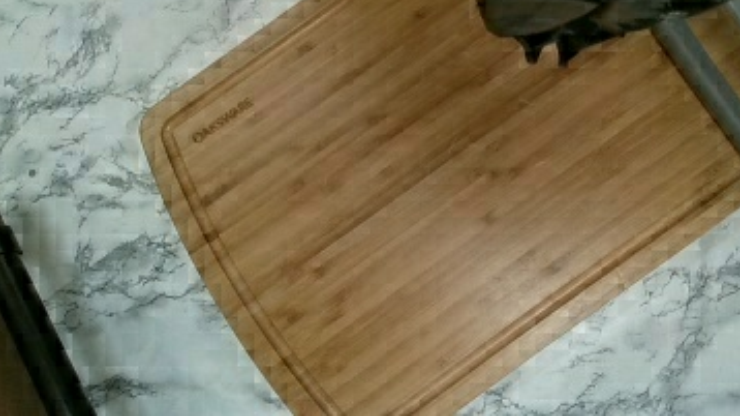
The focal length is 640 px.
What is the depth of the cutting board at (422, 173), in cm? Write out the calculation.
Real span ≈ 32.0 cm
Endpoints: (226, 315), (603, 43)
Span in pixels = √((603 − 226)² + (315 − 43)²) = 465 px
Distance = focal length × real span / span in pixels = 640 × 32.0 / 465 = 44.0 cm
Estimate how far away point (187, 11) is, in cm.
48.0
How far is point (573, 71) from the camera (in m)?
0.439
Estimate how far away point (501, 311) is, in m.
0.421
